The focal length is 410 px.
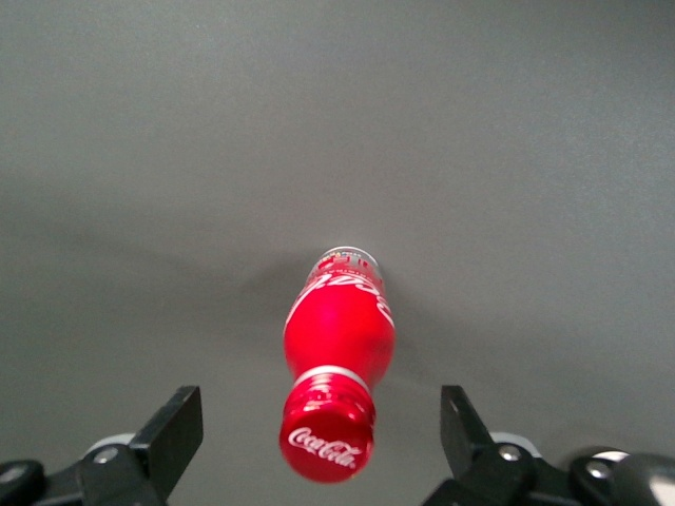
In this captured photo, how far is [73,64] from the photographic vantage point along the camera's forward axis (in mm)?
270

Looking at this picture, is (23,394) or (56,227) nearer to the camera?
(56,227)

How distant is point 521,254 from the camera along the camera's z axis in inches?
11.38

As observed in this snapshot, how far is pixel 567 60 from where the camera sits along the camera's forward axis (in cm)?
26.7

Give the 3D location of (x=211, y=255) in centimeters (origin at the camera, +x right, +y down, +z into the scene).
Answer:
(-9.4, 0.1, 29.1)

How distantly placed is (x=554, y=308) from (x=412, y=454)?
0.155m

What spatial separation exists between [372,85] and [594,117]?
152 mm

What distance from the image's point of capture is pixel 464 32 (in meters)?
0.264

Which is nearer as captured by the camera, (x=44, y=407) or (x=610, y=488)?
(x=610, y=488)

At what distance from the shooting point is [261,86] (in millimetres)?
272

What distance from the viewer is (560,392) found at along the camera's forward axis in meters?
0.306

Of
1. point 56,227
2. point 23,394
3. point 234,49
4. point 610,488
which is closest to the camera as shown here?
point 610,488

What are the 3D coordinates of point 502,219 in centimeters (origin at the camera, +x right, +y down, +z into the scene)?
(11.3, -2.4, 28.5)

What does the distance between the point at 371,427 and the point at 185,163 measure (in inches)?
8.80

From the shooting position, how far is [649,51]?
265 millimetres

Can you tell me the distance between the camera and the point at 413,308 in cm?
29.6

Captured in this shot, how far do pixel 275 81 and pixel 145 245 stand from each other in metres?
0.147

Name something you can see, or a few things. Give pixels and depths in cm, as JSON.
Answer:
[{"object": "coke bottle", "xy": [335, 359], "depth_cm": 15.7}]
